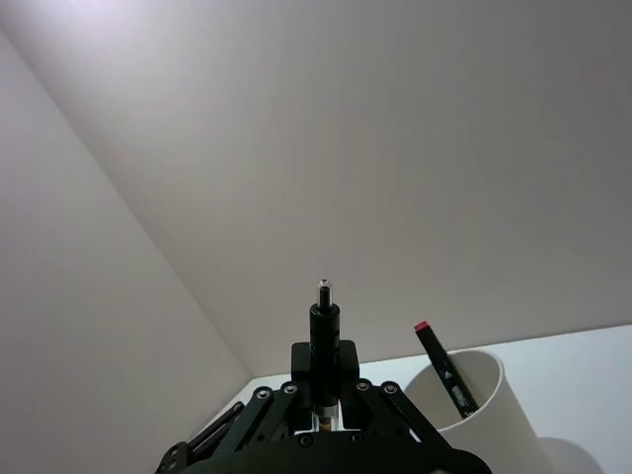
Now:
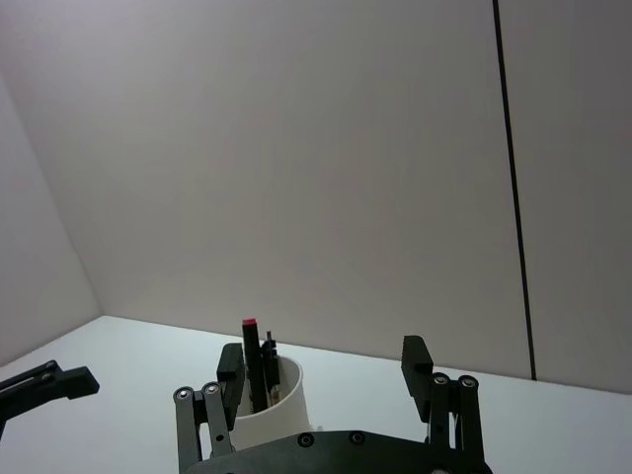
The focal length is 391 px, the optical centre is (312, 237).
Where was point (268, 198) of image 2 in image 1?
[377, 203]
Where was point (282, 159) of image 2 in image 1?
[380, 155]
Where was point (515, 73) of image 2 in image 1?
out of view
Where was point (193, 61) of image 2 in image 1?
[262, 102]
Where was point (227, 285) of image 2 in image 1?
[363, 312]
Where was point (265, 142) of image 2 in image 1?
[356, 147]
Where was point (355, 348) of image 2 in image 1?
[534, 333]
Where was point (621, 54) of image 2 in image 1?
out of view
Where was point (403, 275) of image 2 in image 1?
[567, 225]
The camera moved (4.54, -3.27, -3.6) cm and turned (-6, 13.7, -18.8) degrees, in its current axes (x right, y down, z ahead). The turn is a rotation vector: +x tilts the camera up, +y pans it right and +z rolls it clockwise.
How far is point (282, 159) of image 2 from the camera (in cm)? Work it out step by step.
In image 1: (380, 155)
Lens distortion: small
Without the rotation = (380, 155) rotated by (6, -13.7, 18.8) degrees = (317, 125)
Shift in x = 317 - 282 = 35 px
Pixels from centre = 317 - 312 = 5 px
Depth = (focal length × move right - pixels from centre × move ahead) / shift = (391 × 4.54 - 5 × (-3.6)) / 35 = (1775.14 - (-18)) / 35 = 1793.14 / 35 = 51.2 cm
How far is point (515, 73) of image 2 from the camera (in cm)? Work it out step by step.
In image 1: out of view, so can't triangulate
Estimated depth ≈ 33.6 cm
